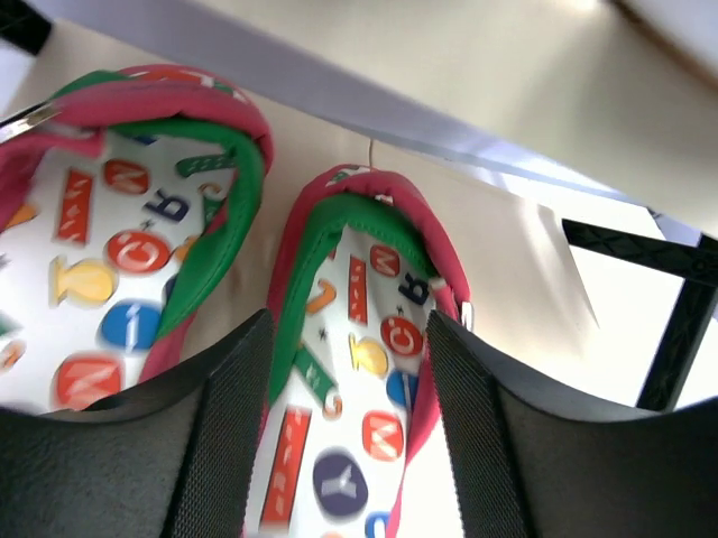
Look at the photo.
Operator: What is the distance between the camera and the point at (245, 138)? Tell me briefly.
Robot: The point at (245, 138) sits 0.188 metres from the camera.
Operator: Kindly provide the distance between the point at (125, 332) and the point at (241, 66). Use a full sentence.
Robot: The point at (125, 332) and the point at (241, 66) are 0.267 metres apart.
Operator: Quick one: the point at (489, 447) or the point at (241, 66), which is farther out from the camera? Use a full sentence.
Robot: Of the point at (241, 66) and the point at (489, 447), the camera is farther from the point at (241, 66).
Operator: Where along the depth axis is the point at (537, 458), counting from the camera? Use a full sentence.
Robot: The point at (537, 458) lies at roughly 0.065 metres from the camera.
